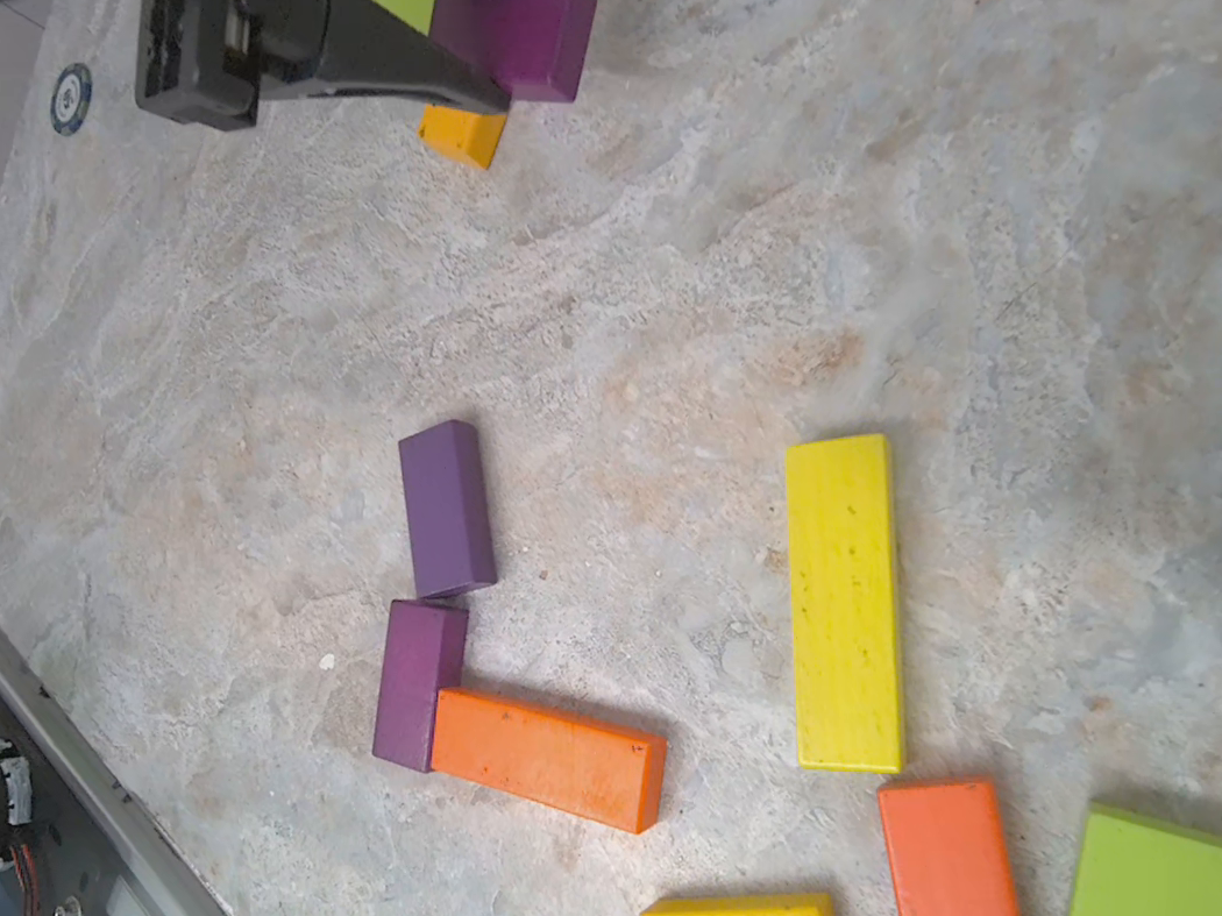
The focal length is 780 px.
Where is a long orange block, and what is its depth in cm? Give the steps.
Pixel: (585, 767)
Opposite edges: (536, 801), (558, 711)
Size in the image = √((558 − 536)² + (801 − 711)²) = 93 px
Actual size ≈ 3.1 cm
Distance from the camera = focal length × actual size / size in the image = 780 × 3.1 / 93 = 26.0 cm
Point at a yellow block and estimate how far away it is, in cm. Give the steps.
Pixel: (833, 471)
Opposite edges: (792, 608), (896, 603)
Size in the image = √((896 − 792)² + (608 − 603)²) = 104 px
Actual size ≈ 2.9 cm
Distance from the camera = focal length × actual size / size in the image = 780 × 2.9 / 104 = 21.8 cm
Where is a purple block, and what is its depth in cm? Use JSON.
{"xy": [423, 666], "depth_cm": 30.7}
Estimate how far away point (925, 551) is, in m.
0.234
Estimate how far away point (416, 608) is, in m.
0.311
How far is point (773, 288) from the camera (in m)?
0.262
